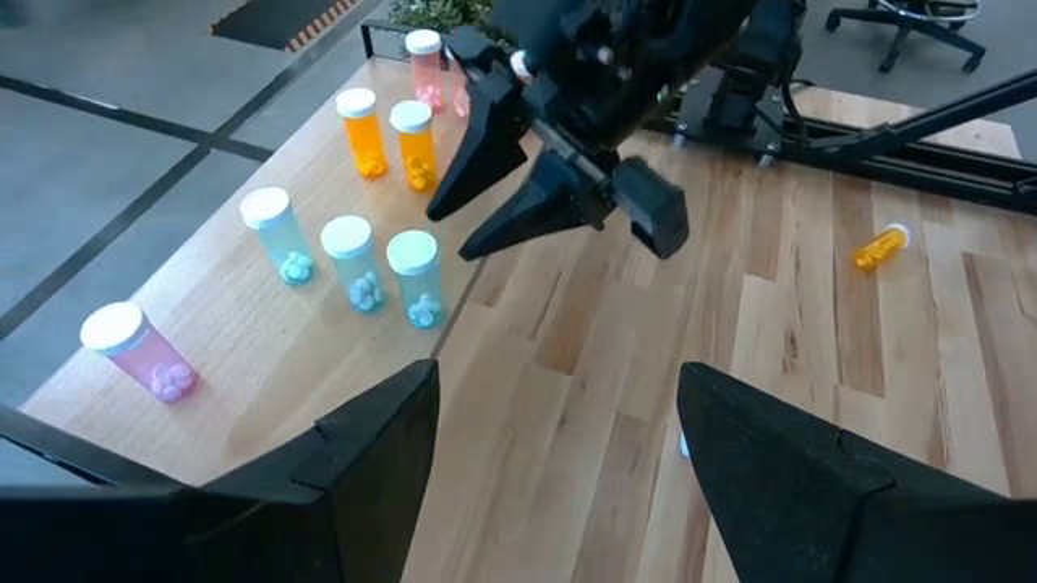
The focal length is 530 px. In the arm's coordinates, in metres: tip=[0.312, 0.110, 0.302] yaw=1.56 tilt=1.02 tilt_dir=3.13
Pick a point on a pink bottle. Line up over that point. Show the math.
Pink bottle: at (120, 334)
Where the gripper would land: below the picture
Offset right in the picture ≈ -0.197 m
Offset up in the picture ≈ 0.084 m
Picture right, in the arm's axes = (cos(yaw), sin(yaw)) = (cos(1.56), sin(1.56)) = (0.011, 1.000)
Picture up, in the arm's axes = (-sin(yaw), cos(yaw)) = (-1.000, 0.011)
Move = offset right · picture right + offset up · picture up = -0.197 · (0.011, 1.000) + 0.084 · (-1.000, 0.011) = (-0.086, -0.196) m
Target = tip + move = (0.312, 0.110) + (-0.086, -0.196) = (0.226, -0.086) m
Distance to move = √((-0.086)² + (-0.196)²) = 0.214 m
Lined up to begin with (within 0.02 m)? 0.214 ≥ 0.02, so no
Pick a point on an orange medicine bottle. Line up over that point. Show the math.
Orange medicine bottle: at (354, 102)
Where the gripper would land: below the picture
Offset right in the picture ≈ -0.123 m
Offset up in the picture ≈ 0.269 m
Picture right, in the arm's axes = (cos(yaw), sin(yaw)) = (cos(1.56), sin(1.56)) = (0.011, 1.000)
Picture up, in the arm's axes = (-sin(yaw), cos(yaw)) = (-1.000, 0.011)
Move = offset right · picture right + offset up · picture up = -0.123 · (0.011, 1.000) + 0.269 · (-1.000, 0.011) = (-0.270, -0.120) m
Target = tip + move = (0.312, 0.110) + (-0.270, -0.120) = (0.042, -0.010) m
Distance to move = √((-0.270)² + (-0.120)²) = 0.295 m
Lined up to begin with (within 0.02 m)? 0.295 ≥ 0.02, so no
